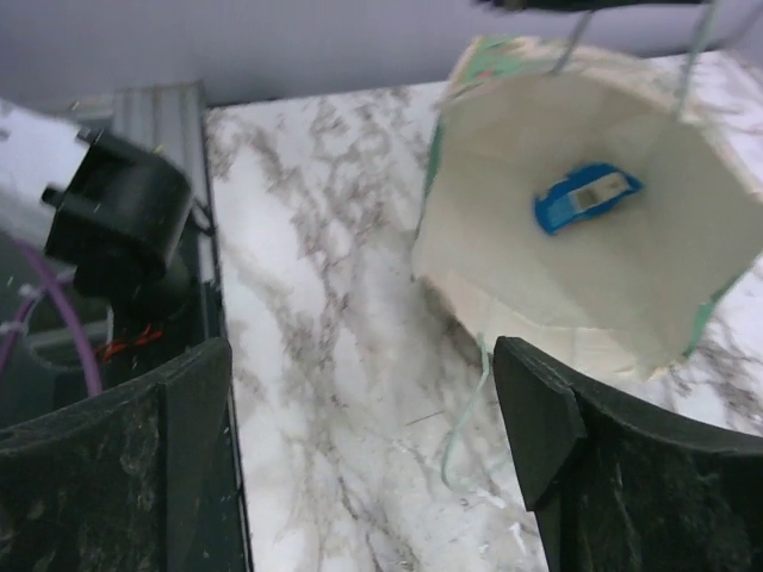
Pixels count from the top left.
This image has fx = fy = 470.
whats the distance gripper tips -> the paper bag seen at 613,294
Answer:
35 cm.
